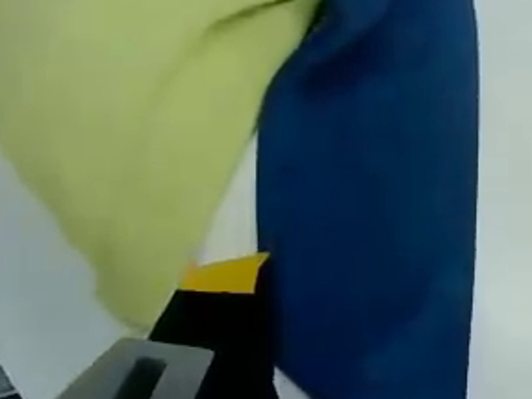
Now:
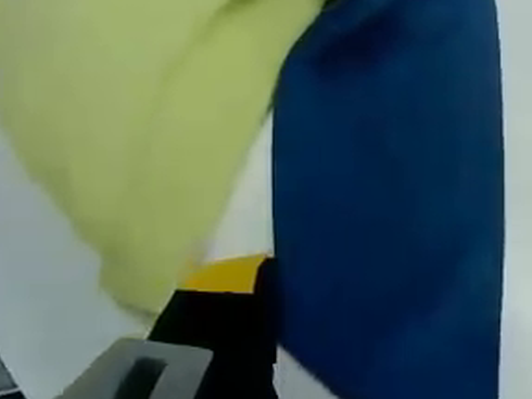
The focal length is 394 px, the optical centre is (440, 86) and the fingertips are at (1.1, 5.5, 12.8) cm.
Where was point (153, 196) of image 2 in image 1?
[144, 207]
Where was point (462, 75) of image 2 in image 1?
[441, 98]
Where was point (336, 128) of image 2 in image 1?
[318, 150]
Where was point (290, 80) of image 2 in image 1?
[274, 103]
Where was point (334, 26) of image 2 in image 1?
[317, 50]
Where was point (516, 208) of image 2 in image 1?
[489, 224]
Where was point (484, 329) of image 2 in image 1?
[455, 339]
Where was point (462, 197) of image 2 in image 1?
[437, 215]
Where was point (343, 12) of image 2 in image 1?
[328, 34]
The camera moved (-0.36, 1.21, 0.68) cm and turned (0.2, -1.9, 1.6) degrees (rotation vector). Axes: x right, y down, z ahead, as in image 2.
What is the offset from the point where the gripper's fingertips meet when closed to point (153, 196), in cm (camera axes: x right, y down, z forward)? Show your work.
Same point in image 1: (144, 207)
Lens distortion: too large to triangulate
Depth by eye ≈ 13.1 cm
Right of the camera ≈ -12.4 cm
Down from the camera ≈ 4.7 cm
From the fingertips = (right, down, depth) − fingertips = (-12.4, 4.7, 13.1) − (1.1, 5.5, 12.8) = (-13.5, -0.8, 0.3) cm
If I closed now, would that point be between the fingertips? no
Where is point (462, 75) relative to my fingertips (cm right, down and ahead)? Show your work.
Same point in image 1: (441, 98)
Lens distortion: small
With the camera's turn undone = (441, 98) rotated by (-0.2, 1.9, -1.6) degrees = (454, 99)
Parallax in y = 99 − 75 = 24 px
Pixels from centre = 99 − 86 = 13 px
Depth = (focal length × move down − pixels from centre × move ahead) / parallax = (394 × 1.21 − 13 × 0.68) / 24 = (476.74 − 8.84) / 24 = 467.9 / 24 = 19.5 cm
Right of the camera = (x − centre x) × depth / focal length = (462 − 440) × 19.5 / 394 = 1.1 cm
Down from the camera = (y − centre y) × depth / focal length = (75 − 86) × 19.5 / 394 = -0.5 cm
From the fingertips = (right, down, depth) − fingertips = (1.1, -0.5, 19.5) − (1.1, 5.5, 12.8) = (0.0, -6.0, 6.7) cm
If I closed now, would that point be between the fingertips? no
